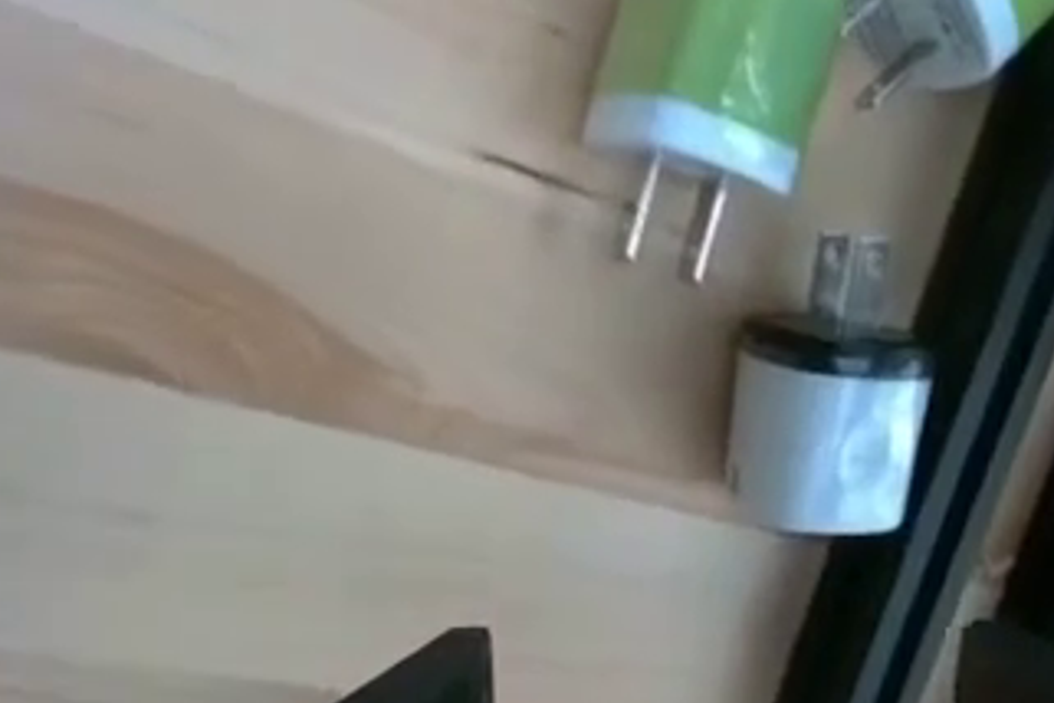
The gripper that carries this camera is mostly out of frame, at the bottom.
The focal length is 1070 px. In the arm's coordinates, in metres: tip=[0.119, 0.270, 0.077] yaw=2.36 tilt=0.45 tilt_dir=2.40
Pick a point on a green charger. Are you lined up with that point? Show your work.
Green charger: at (710, 50)
Going straight down, the gripper lands at: (495, 461)
Offset right in the image ≈ 0.028 m
Offset up in the image ≈ 0.064 m
Image right, in the arm's axes = (cos(yaw), sin(yaw)) = (cos(2.36), sin(2.36)) = (-0.710, 0.704)
Image up, in the arm's axes = (-sin(yaw), cos(yaw)) = (-0.704, -0.710)
Move = offset right * image right + offset up * image up = 0.028 * (-0.710, 0.704) + 0.064 * (-0.704, -0.710) = (-0.065, -0.026) m
Goal = tip + move = (0.119, 0.270) + (-0.065, -0.026) = (0.054, 0.244) m
Distance to move = sqrt((-0.065)^2 + (-0.026)^2) = 0.070 m
Lined up (within 0.02 m)? 0.070 >= 0.02, so no
